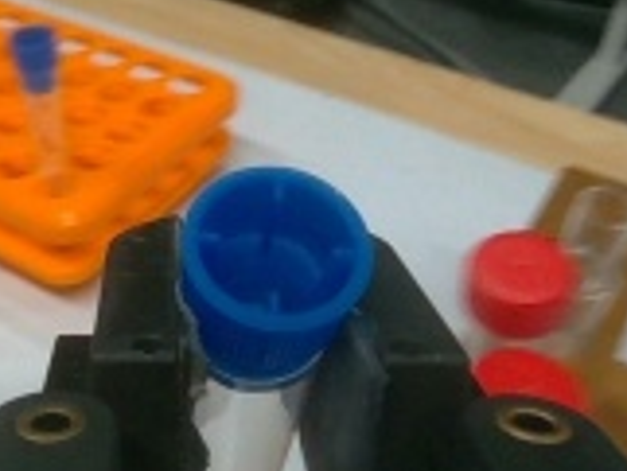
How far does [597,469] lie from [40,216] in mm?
267

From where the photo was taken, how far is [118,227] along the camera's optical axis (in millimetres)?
339

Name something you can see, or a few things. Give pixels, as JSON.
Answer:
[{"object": "blue-capped tube", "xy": [278, 266]}]

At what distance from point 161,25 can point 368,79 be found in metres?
0.145

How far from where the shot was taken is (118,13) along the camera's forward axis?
56.4 centimetres

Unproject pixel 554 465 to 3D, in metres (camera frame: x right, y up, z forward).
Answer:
(0.019, -0.018, 0.071)

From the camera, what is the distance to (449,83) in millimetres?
526

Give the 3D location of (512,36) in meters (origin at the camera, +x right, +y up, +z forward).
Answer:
(0.402, 0.414, 1.874)

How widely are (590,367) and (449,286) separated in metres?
0.144

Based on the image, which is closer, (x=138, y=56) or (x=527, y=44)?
(x=138, y=56)

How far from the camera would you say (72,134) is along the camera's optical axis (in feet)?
1.122

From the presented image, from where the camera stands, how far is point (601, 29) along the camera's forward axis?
192.3 cm

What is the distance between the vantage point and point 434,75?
533 millimetres

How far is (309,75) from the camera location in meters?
0.522

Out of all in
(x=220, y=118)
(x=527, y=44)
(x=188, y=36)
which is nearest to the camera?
(x=220, y=118)

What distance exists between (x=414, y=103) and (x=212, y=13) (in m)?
0.161

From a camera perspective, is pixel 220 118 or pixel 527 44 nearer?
pixel 220 118

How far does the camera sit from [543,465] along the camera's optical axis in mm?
70
